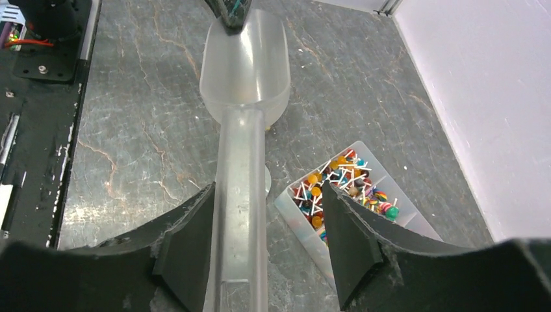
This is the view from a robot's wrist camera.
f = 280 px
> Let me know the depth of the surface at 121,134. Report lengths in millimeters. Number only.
403
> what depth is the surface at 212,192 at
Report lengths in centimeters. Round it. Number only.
13
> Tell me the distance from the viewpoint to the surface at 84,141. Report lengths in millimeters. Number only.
383
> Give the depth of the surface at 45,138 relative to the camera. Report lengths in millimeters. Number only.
367
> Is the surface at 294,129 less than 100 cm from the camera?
yep
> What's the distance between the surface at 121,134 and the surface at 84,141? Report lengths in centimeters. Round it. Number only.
5
